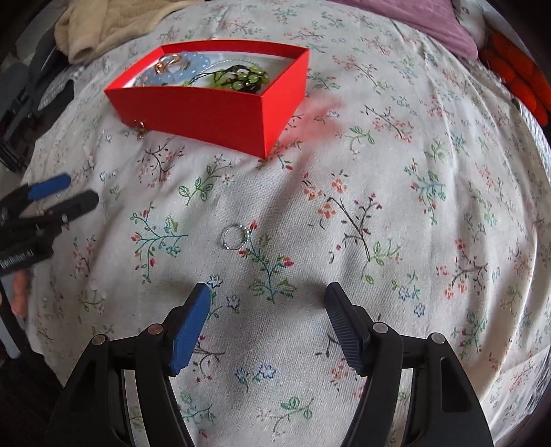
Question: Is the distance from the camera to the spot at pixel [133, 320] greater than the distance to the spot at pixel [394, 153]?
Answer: No

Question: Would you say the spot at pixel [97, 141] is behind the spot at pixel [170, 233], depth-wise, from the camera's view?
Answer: Yes

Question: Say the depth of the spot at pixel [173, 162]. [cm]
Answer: Around 15.4 centimetres

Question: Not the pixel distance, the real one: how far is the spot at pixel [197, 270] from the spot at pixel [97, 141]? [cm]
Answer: Around 20.3 centimetres

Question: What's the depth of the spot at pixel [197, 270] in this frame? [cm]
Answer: Around 12.9 centimetres

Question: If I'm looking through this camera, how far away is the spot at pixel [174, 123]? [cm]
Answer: Around 14.9 centimetres

